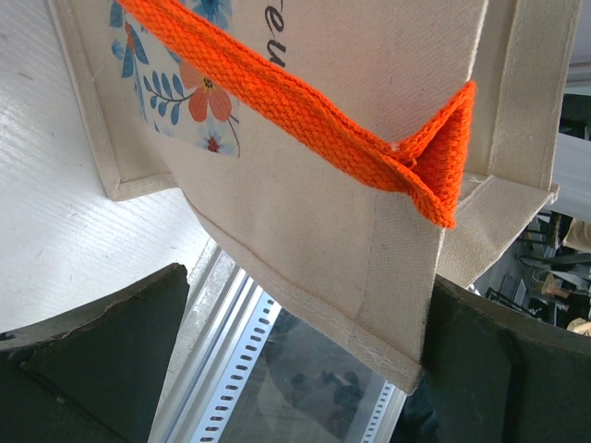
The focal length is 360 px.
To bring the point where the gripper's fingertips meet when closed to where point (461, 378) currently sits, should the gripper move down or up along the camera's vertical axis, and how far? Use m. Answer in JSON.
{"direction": "down", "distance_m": 0.021}

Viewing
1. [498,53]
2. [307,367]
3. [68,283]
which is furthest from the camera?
[307,367]

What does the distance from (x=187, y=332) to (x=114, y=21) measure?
0.801ft

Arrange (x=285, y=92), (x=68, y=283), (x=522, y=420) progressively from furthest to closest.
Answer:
(x=68, y=283), (x=285, y=92), (x=522, y=420)

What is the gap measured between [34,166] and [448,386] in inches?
9.76

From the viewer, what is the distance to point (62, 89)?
0.726ft

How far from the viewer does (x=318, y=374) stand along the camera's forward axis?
1.574 ft

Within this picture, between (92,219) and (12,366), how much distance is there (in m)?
0.209

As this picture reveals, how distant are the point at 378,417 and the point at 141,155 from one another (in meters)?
0.597

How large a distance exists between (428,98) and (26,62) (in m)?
0.232

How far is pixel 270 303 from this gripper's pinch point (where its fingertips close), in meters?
0.252

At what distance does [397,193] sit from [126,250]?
0.761 feet

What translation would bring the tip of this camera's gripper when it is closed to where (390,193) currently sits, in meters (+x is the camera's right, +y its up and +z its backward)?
(0.025, 0.027, 0.052)

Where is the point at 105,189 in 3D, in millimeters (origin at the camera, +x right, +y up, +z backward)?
(-131, 25, -249)

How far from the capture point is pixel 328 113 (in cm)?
9.1

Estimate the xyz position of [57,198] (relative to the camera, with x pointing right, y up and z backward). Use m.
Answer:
(-0.153, 0.017, -0.231)

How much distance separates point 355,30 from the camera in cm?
9.2

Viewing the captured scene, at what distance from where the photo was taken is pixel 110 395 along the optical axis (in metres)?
0.092

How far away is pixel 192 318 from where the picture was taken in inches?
12.76

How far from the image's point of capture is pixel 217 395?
363 millimetres

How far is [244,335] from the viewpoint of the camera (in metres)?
0.373

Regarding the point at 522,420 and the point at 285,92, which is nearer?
the point at 522,420

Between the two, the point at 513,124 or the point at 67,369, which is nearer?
the point at 67,369

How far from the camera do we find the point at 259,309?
1.255 feet

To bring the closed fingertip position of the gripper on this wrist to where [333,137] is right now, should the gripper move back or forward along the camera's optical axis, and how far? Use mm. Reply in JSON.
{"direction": "back", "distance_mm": 55}

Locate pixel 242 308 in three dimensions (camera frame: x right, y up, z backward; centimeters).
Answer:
(-5.4, -8.4, -36.4)

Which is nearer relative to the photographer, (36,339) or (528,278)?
(36,339)
